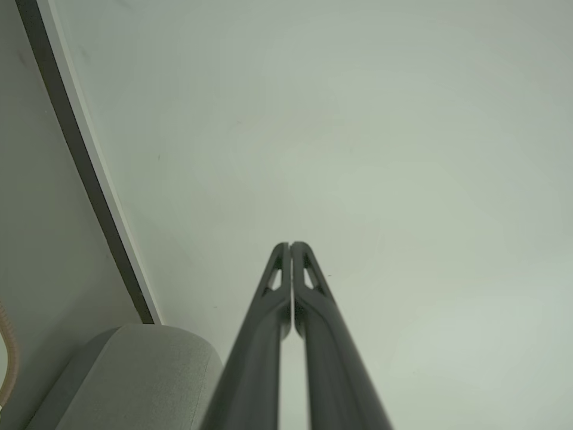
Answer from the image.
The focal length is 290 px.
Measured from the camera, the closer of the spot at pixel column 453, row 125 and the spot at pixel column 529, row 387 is the spot at pixel column 453, row 125.
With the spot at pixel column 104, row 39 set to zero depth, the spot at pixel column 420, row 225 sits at 18.4 cm.
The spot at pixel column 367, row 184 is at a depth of 66.6 cm.
